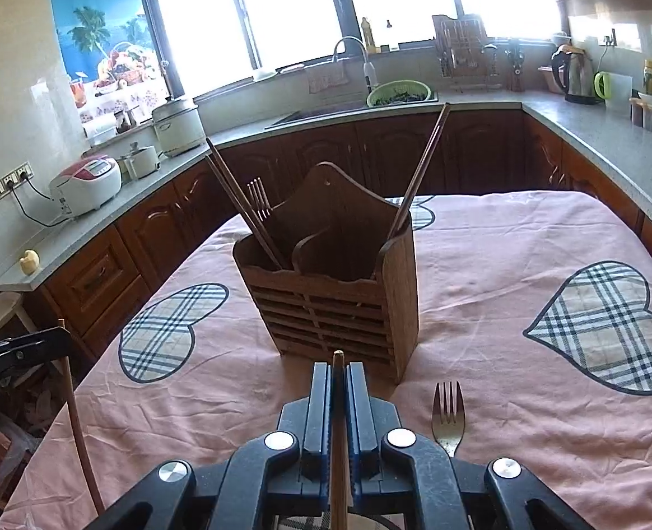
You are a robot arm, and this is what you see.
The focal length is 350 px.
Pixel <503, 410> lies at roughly 247 mm from the camera.
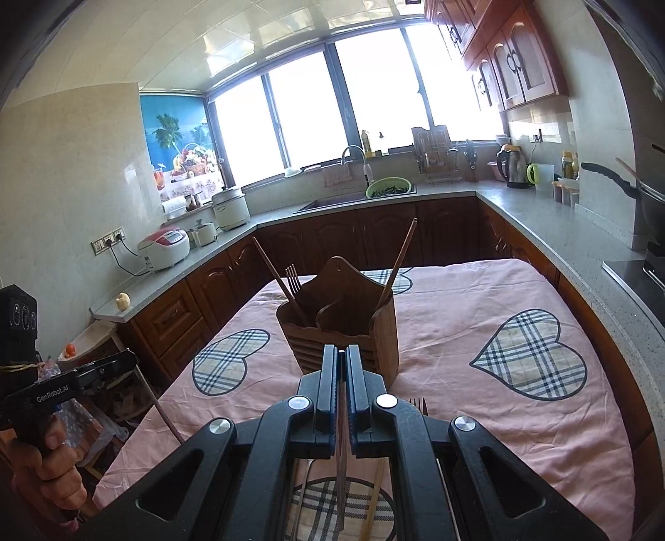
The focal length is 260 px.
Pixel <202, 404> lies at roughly 382 mm from the camera.
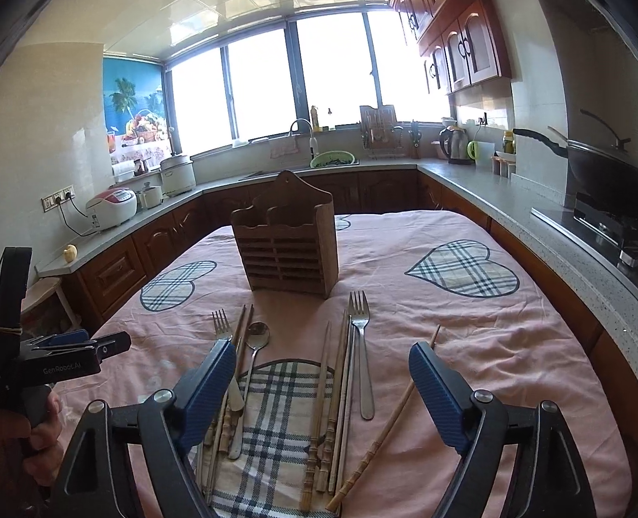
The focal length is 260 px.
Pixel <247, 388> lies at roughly 248 mm from the camera.
